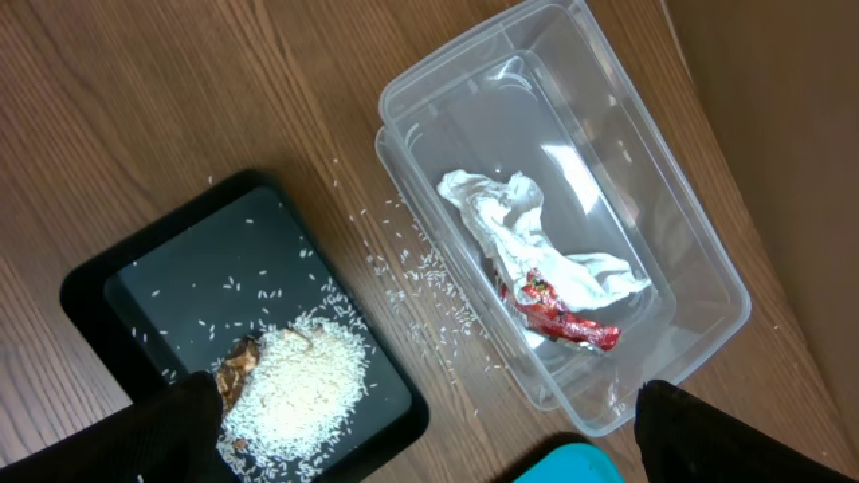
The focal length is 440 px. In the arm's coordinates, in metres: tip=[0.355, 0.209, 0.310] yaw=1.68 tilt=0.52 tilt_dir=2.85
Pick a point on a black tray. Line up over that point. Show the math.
Black tray: at (234, 235)
Where the gripper would land: (356, 284)
Gap right in the picture ~ -0.107 m
Gap up in the picture ~ 0.045 m
Picture right, in the arm's axes = (cos(yaw), sin(yaw)) = (cos(1.68), sin(1.68)) = (-0.109, 0.994)
Picture up, in the arm's axes = (-sin(yaw), cos(yaw)) = (-0.994, -0.109)
Move = gap right * picture right + gap up * picture up = -0.107 * (-0.109, 0.994) + 0.045 * (-0.994, -0.109) = (-0.033, -0.111) m
New position = tip + move = (0.355, 0.209) + (-0.033, -0.111) = (0.322, 0.098) m
Length of the move = sqrt((-0.033)**2 + (-0.111)**2) = 0.116 m
Lined up before moving (within 0.02 m)? 0.116 >= 0.02, so no
